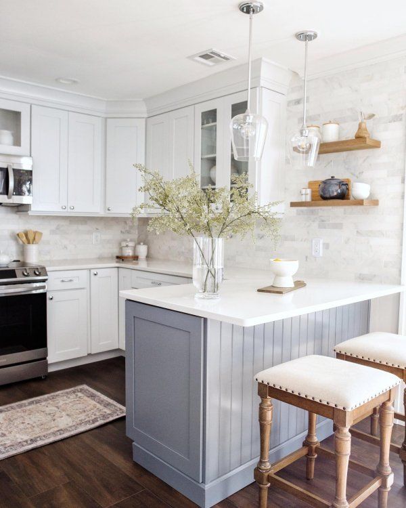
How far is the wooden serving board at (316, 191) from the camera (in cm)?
317.6
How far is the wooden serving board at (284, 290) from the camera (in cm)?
241.8
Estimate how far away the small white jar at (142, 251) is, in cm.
459.8
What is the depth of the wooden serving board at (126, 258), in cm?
441.4
